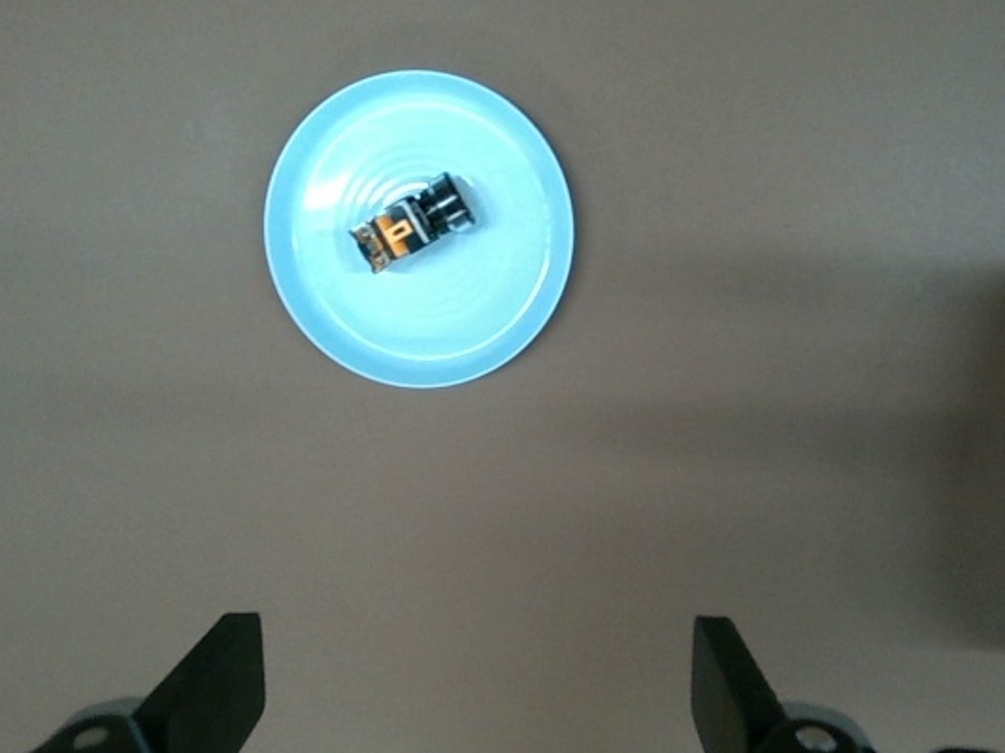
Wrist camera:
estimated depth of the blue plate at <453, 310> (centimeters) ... 45.3
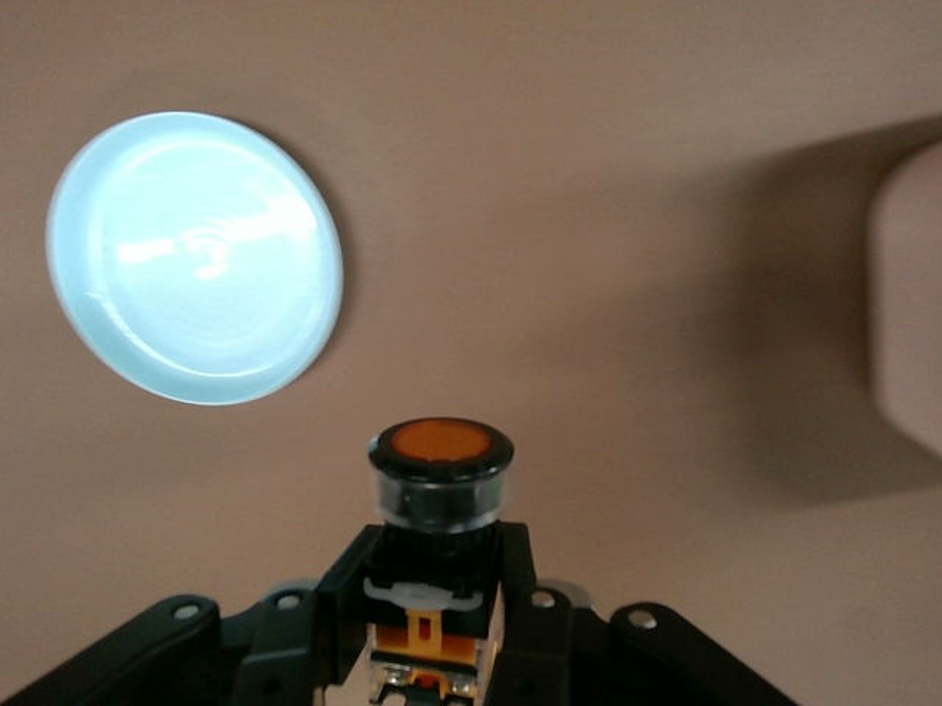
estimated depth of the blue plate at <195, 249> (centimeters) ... 36.8
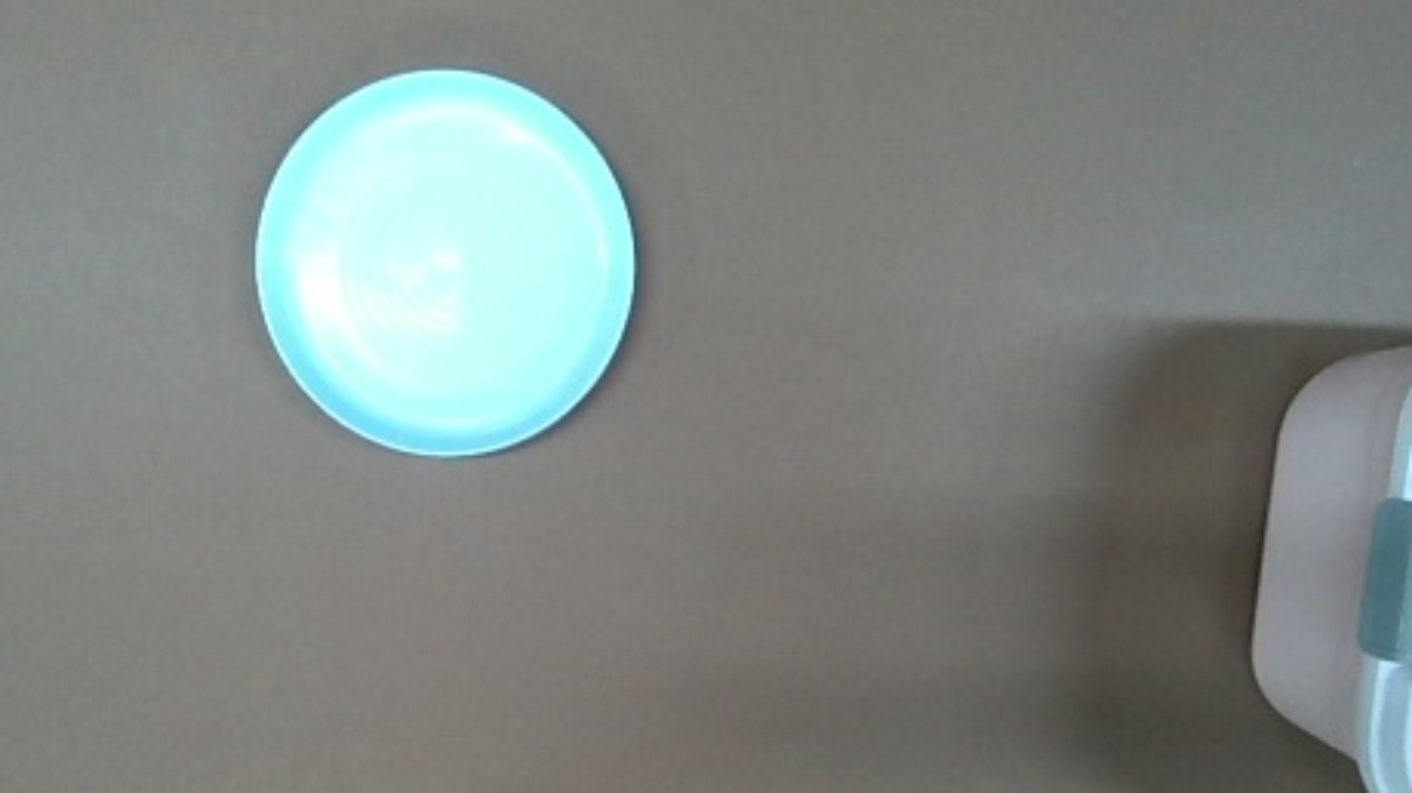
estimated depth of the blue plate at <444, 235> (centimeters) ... 59.1
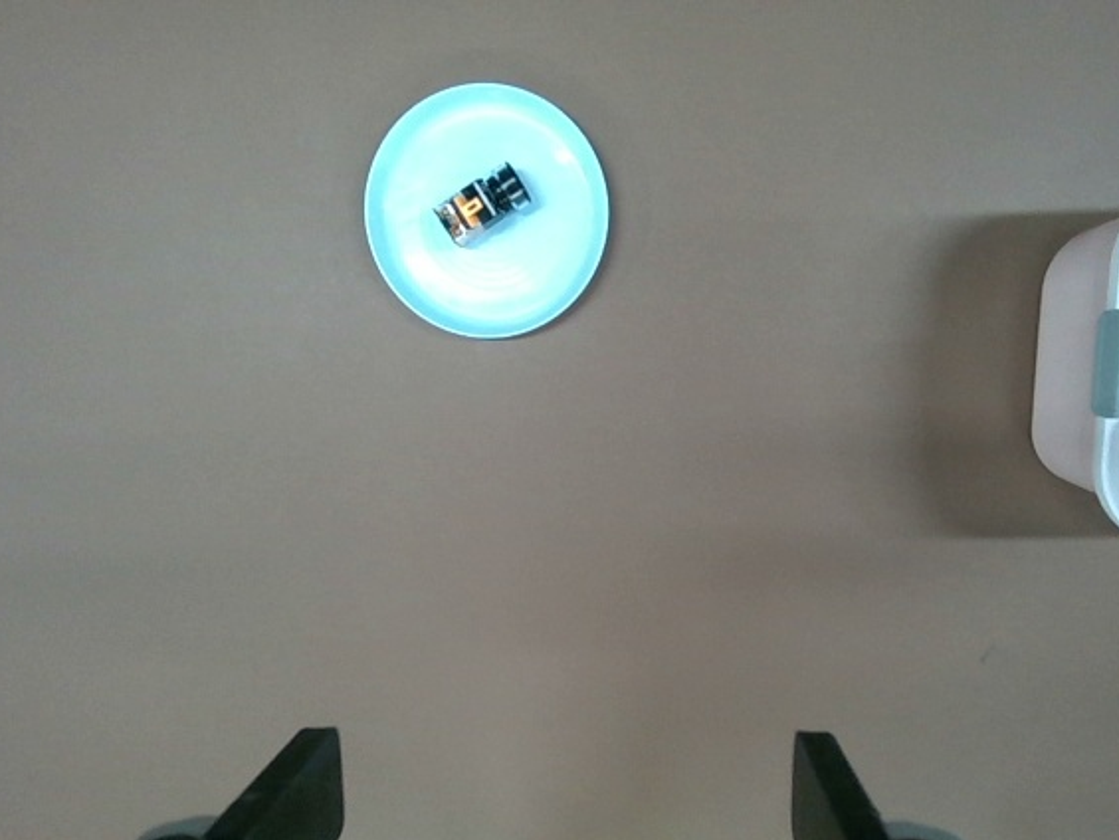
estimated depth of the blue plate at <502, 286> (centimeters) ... 59.9
